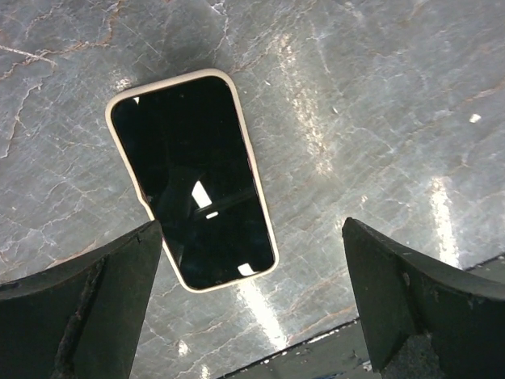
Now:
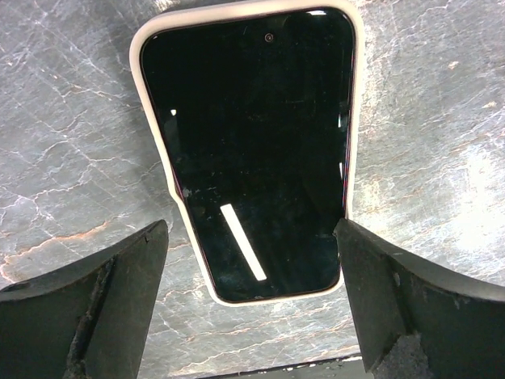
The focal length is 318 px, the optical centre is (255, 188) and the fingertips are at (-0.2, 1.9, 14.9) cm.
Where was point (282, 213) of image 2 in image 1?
[217, 207]
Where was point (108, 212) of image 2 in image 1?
[97, 232]
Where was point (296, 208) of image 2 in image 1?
[226, 201]
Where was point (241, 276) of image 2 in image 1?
[200, 263]
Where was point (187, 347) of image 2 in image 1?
[174, 354]
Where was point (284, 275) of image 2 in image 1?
[232, 258]
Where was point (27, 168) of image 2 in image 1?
[37, 206]
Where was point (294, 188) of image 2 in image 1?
[220, 186]
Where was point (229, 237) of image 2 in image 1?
[185, 230]
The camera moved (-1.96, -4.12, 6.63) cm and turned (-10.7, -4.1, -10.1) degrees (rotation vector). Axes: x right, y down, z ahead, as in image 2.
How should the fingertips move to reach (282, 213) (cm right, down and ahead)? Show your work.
In image 1: (217, 207)
Lens distortion: small
With the camera's turn undone = (217, 207) rotated by (10.7, 4.1, 10.1) degrees = (242, 143)
Shift in y = 143 − 213 = -70 px
Pixels from centre = 143 − 188 = -45 px
Depth = (focal length × move down − pixels from centre × move ahead) / shift = (318 × (-4.12) − (-45) × 6.63) / (-70) = (-1310.16 − (-298.35)) / (-70) = -1011.81 / (-70) = 14.5 cm
Right of the camera = (x − centre x) × depth / focal length = (282 − 255) × 14.5 / 318 = 1.2 cm
Down from the camera = (y − centre y) × depth / focal length = (213 − 188) × 14.5 / 318 = 1.1 cm
From the fingertips = (right, down, depth) − fingertips = (1.2, 1.1, 14.5) − (-0.2, 1.9, 14.9) = (1.4, -0.8, -0.4) cm
If I closed now, would that point be between the fingertips? yes
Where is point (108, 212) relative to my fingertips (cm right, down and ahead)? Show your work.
In image 1: (97, 232)
Lens distortion: small
With the camera's turn undone = (97, 232) rotated by (10.7, 4.1, 10.1) degrees = (125, 147)
Shift in y = 147 − 212 = -65 px
Pixels from centre = 147 − 188 = -41 px
Depth = (focal length × move down − pixels from centre × move ahead) / shift = (318 × (-4.12) − (-41) × 6.63) / (-65) = (-1310.16 − (-271.83)) / (-65) = -1038.33 / (-65) = 16.0 cm
Right of the camera = (x − centre x) × depth / focal length = (108 − 255) × 16.0 / 318 = -7.4 cm
Down from the camera = (y − centre y) × depth / focal length = (212 − 188) × 16.0 / 318 = 1.2 cm
From the fingertips = (right, down, depth) − fingertips = (-7.4, 1.2, 16.0) − (-0.2, 1.9, 14.9) = (-7.2, -0.7, 1.1) cm
If I closed now, would that point be between the fingertips? no
